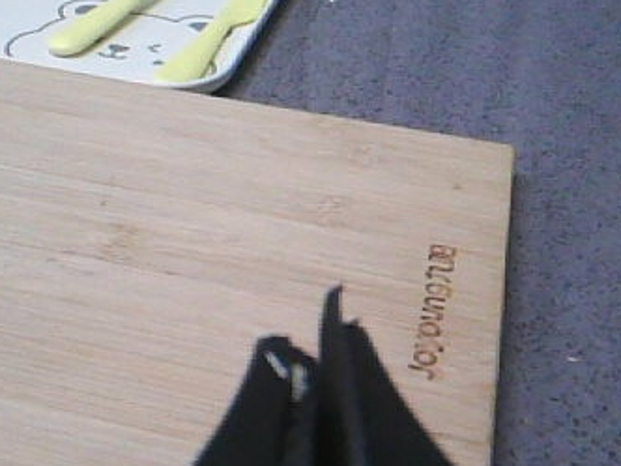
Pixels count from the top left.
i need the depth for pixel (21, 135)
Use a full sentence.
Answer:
In camera coordinates, pixel (21, 135) has a depth of 39.9 cm.
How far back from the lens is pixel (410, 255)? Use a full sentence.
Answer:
In camera coordinates, pixel (410, 255) has a depth of 35.1 cm.
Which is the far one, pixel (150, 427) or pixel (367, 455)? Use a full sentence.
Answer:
Looking at pixel (150, 427) and pixel (367, 455), the one further back is pixel (150, 427).
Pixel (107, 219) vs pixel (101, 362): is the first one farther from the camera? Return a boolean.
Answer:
True
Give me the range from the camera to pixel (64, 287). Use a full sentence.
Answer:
The camera sees pixel (64, 287) at a depth of 32.6 cm.
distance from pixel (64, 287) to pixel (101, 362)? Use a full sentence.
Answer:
Measured point to point, pixel (64, 287) and pixel (101, 362) are 4.0 cm apart.
